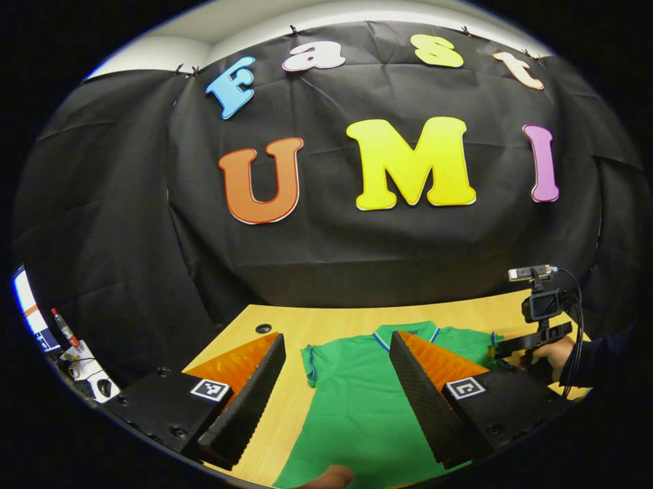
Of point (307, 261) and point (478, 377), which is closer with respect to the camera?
point (478, 377)

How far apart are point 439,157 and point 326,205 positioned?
345 mm

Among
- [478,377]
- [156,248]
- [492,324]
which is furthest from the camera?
[156,248]

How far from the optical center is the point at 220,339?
541 millimetres

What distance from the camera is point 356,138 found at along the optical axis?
1.706 ft

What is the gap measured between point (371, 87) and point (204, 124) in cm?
60.4

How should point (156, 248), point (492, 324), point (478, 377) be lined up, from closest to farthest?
point (478, 377) → point (492, 324) → point (156, 248)

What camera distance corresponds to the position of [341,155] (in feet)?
1.80

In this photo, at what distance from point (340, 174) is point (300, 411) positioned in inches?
25.32

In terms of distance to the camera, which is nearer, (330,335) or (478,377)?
(478,377)

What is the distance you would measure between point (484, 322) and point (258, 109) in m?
1.01

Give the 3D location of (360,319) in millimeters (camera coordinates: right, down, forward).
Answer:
(98, 248, 593)

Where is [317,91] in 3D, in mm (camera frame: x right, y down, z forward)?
(-38, -538, 515)

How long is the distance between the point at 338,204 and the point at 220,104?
657 millimetres

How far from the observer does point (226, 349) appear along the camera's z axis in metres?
0.49

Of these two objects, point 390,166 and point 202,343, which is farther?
point 202,343

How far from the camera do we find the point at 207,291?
0.76m

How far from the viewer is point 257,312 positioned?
686 mm

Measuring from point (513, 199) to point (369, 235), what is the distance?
460mm

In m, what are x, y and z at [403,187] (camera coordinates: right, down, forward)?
(0.196, -0.167, 0.517)

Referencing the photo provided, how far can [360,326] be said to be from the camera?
1.838ft

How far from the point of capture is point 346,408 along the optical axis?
292 mm

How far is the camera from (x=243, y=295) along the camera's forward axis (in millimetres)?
749
